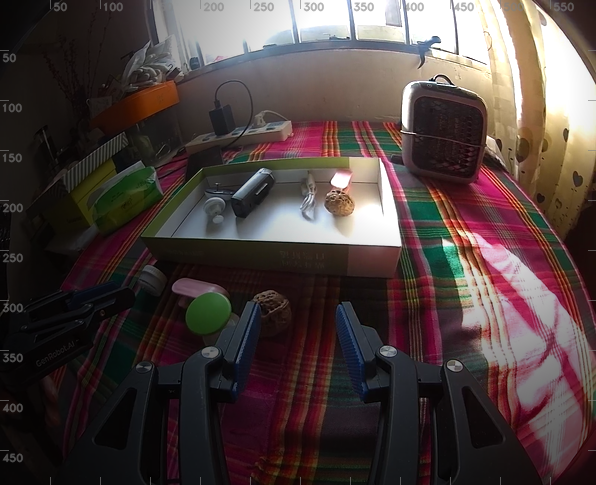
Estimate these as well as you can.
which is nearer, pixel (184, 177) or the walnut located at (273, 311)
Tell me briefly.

The walnut located at (273, 311) is closer to the camera.

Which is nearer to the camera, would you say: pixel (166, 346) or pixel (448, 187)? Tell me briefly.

Should be pixel (166, 346).

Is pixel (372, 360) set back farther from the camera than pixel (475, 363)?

No.

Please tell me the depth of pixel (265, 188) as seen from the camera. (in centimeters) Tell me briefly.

Maybe 26.0 cm.

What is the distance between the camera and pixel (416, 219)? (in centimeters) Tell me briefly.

About 21.5 cm.

